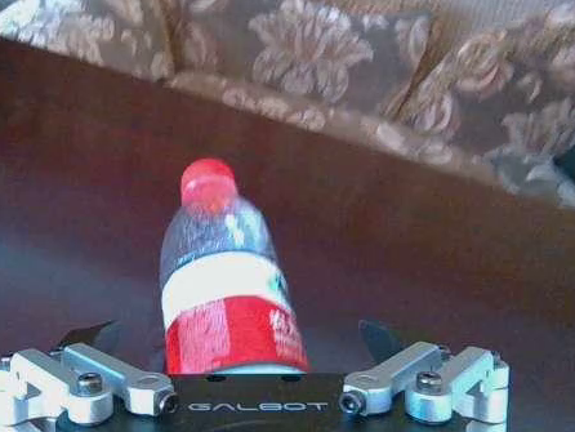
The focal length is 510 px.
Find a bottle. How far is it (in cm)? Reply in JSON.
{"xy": [227, 308], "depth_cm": 20.9}
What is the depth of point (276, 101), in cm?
128.2
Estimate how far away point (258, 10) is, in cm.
125.1
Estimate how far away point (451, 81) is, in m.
1.25
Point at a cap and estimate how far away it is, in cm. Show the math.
Location: (209, 177)
Endpoints: (180, 183), (232, 175)
Size in the image = √((232 − 180)² + (183 − 175)²) = 53 px
Actual size ≈ 3.1 cm
Depth = focal length × actual size / size in the image = 510 × 3.1 / 53 = 29.8 cm
